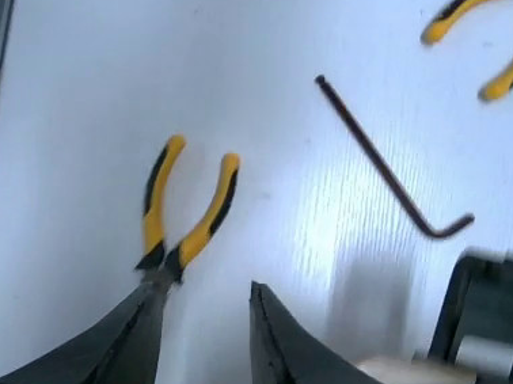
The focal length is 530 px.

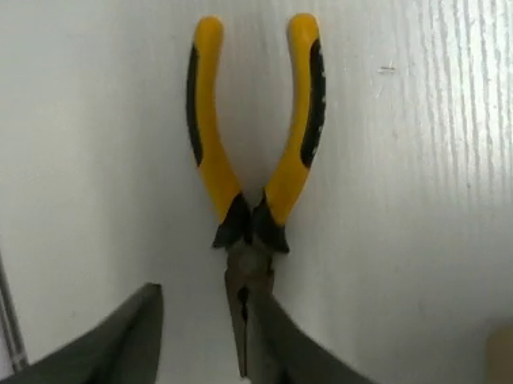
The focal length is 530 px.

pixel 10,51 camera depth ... 25 cm
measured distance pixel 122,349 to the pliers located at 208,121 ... 14 cm
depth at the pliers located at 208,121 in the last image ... 23 cm
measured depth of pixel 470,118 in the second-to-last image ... 39 cm
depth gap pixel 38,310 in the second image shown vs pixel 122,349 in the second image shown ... 18 cm
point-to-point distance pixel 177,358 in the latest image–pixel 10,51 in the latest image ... 17 cm
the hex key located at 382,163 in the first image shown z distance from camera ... 38 cm
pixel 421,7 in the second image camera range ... 21 cm
